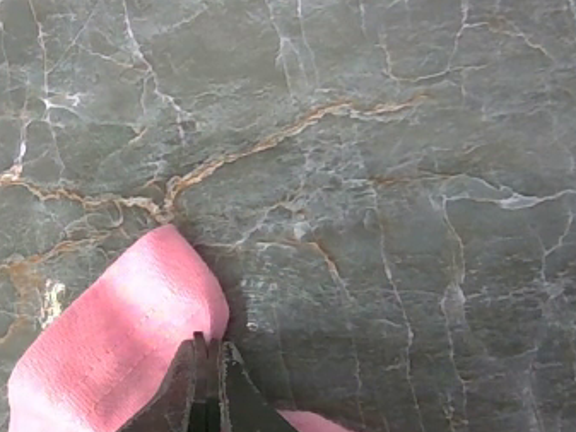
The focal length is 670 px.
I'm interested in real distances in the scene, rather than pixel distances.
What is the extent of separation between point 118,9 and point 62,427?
10.5 centimetres

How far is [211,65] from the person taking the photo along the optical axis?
0.158m

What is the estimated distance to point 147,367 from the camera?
152 millimetres

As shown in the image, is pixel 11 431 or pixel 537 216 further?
pixel 11 431

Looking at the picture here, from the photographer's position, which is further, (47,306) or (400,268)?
(47,306)

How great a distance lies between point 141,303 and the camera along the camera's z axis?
0.504ft

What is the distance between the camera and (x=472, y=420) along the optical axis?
0.134 meters

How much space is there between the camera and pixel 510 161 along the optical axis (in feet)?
0.444

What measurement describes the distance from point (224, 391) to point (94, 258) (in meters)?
0.071

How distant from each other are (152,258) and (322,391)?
49 millimetres

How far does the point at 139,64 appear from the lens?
0.165m

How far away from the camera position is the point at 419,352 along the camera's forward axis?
0.452 feet

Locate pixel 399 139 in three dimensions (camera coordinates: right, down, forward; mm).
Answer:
(23, -16, 143)

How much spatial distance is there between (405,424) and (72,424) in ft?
0.256

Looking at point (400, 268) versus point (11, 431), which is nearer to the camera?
point (400, 268)

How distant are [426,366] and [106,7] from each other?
0.380 ft

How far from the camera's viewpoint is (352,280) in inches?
5.65

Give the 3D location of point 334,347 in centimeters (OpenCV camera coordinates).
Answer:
(1.0, 2.8, 14.4)

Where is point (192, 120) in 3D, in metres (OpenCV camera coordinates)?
(-0.023, -0.022, 0.159)

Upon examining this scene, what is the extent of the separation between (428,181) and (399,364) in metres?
0.038

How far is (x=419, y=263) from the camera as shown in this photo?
0.139m
